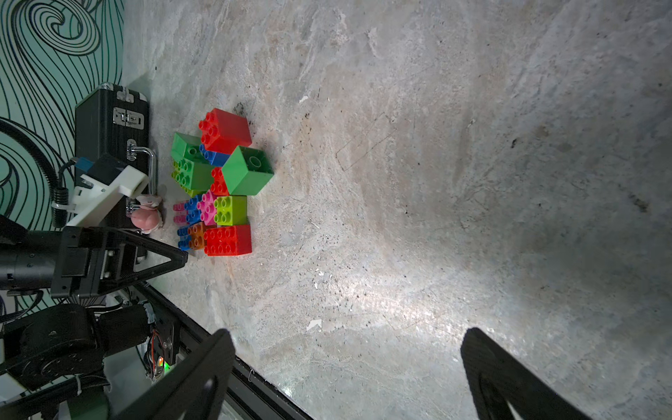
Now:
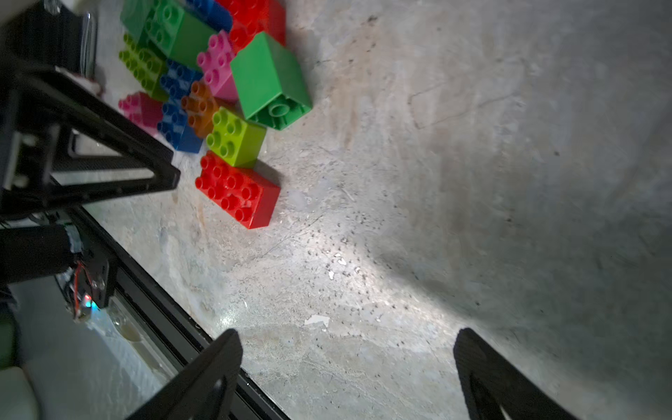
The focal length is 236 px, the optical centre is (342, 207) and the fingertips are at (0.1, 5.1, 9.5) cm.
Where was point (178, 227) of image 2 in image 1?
[217, 282]
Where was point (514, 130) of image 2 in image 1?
[393, 157]
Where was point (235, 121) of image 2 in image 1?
[226, 198]
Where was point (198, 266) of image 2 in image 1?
[233, 308]
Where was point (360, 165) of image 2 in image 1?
[318, 203]
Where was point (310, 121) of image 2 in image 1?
[285, 184]
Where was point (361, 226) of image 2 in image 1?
[326, 244]
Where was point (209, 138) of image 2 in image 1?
[215, 216]
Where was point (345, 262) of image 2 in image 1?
[323, 273]
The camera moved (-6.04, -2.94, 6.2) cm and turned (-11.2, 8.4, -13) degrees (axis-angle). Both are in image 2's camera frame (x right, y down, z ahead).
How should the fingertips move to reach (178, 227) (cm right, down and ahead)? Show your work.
Same point in image 1: (217, 282)
Lens distortion: small, but non-square pixels can throw off triangulation
Estimated depth ≈ 23.4 cm
Right of the camera ≈ -16.3 cm
Down from the camera ≈ 1.8 cm
From the fingertips = (right, down, depth) - fingertips = (-16.3, 1.8, 23.4) - (0.1, 5.1, 9.5) = (-16.4, -3.3, 13.9) cm
Between the fingers? no
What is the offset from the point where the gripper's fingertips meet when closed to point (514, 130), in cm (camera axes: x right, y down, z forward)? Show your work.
Same point in image 1: (393, 157)
Lens distortion: small
Without the rotation = (393, 157) rotated by (11.2, -8.4, 13) degrees = (375, 118)
Shift in x = 375 - 514 = -139 px
Pixels from centre = 375 - 342 = 33 px
Depth = (focal length × move right - pixels from centre × move ahead) / shift = (236 × (-6.04) - 33 × 6.2) / (-139) = (-1425.44 - 204.6) / (-139) = -1630.04 / (-139) = 11.7 cm
Right of the camera ≈ 8.5 cm
Down from the camera ≈ -3.6 cm
From the fingertips = (right, down, depth) - fingertips = (8.5, -3.6, 11.7) - (0.1, 5.1, 9.5) = (8.4, -8.7, 2.2) cm
Between the fingers? no
